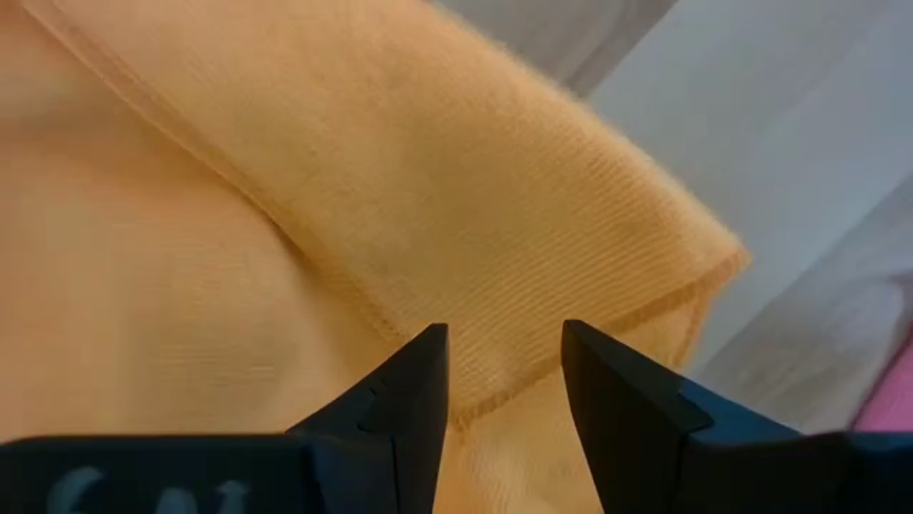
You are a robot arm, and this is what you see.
Which is nearer to the fingertips of the gripper, the pink cloth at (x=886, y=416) or the yellow towel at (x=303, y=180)? Tell me briefly. It's the yellow towel that's closer.
